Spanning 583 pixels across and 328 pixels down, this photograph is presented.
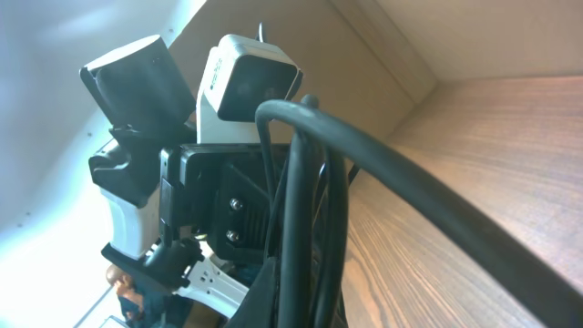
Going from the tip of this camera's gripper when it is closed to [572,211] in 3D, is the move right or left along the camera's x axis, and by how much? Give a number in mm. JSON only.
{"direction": "right", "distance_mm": 434}

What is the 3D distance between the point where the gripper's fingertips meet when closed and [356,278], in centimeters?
67.4

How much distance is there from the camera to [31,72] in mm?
2160

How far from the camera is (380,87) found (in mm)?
1017

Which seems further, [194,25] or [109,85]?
[194,25]

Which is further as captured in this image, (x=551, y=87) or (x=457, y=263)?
(x=551, y=87)

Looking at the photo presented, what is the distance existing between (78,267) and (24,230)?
0.536 metres

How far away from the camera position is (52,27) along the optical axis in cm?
209.8

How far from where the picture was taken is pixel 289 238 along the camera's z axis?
69 mm

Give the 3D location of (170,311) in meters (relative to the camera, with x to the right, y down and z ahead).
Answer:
(-0.983, 1.235, 2.452)

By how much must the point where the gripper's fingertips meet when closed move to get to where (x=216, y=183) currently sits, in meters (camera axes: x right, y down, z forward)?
(-0.043, -0.023, 0.081)

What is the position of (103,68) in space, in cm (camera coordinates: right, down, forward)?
(-13.0, -6.6, 20.5)

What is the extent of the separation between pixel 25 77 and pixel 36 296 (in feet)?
6.344

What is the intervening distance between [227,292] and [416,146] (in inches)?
26.81

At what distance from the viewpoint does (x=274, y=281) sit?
0.073 metres

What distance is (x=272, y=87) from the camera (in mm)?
178

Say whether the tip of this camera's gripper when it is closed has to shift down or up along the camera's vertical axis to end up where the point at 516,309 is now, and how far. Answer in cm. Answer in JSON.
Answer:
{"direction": "down", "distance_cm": 17.4}

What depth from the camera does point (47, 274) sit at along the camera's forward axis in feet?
8.574

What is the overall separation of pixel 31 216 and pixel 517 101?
328.6cm

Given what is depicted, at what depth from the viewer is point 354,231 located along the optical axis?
833 millimetres

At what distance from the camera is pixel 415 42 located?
94.5cm

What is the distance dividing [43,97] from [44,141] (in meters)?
0.344

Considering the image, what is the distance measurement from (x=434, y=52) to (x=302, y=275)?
103.5 cm

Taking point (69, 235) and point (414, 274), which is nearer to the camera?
point (414, 274)

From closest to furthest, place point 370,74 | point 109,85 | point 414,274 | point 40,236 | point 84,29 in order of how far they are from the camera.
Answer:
point 109,85, point 414,274, point 370,74, point 84,29, point 40,236

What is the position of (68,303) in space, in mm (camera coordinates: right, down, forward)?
(-2035, 1302, 2711)

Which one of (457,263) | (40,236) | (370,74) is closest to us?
(457,263)
